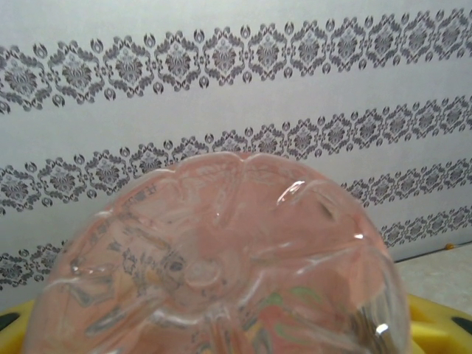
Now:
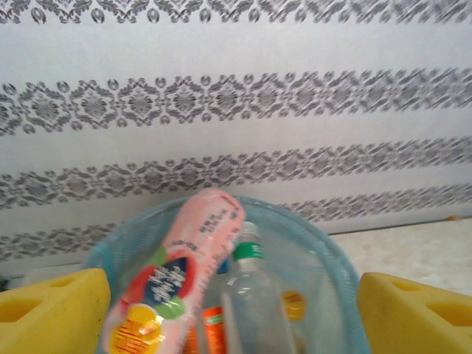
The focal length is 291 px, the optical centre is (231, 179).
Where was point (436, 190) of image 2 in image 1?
[424, 220]
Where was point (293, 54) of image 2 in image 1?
[249, 111]
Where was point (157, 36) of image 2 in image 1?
[117, 111]
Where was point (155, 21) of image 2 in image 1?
[114, 98]
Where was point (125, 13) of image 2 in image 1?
[84, 95]
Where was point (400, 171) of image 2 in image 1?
[381, 206]
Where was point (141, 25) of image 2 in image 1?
[101, 103]
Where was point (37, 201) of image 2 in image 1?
[13, 283]
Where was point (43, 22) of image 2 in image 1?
[10, 112]
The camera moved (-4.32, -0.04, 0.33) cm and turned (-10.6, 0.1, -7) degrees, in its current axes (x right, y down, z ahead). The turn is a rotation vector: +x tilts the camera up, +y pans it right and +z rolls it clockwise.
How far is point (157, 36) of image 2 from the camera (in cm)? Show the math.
In image 1: (117, 111)
Lens distortion: small
With the camera's turn undone = (117, 111) rotated by (10.6, -0.1, 7) degrees = (122, 36)
Disparity in x = 122 - 157 = -35 px
Pixels from centre = 122 - 231 = -109 px
Depth = (focal length * move right - pixels from centre * move ahead) / disparity = (291 * (-4.32) - (-109) * 0.33) / (-35) = (-1257.12 - (-35.97)) / (-35) = -1221.15 / (-35) = 34.9 cm
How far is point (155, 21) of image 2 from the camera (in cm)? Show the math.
In image 1: (114, 98)
Lens distortion: small
With the camera's turn undone = (114, 98) rotated by (10.6, -0.1, 7) degrees = (119, 21)
Disparity in x = 119 - 155 = -36 px
Pixels from centre = 119 - 231 = -112 px
Depth = (focal length * move right - pixels from centre * move ahead) / disparity = (291 * (-4.32) - (-112) * 0.33) / (-36) = (-1257.12 - (-36.96)) / (-36) = -1220.16 / (-36) = 33.9 cm
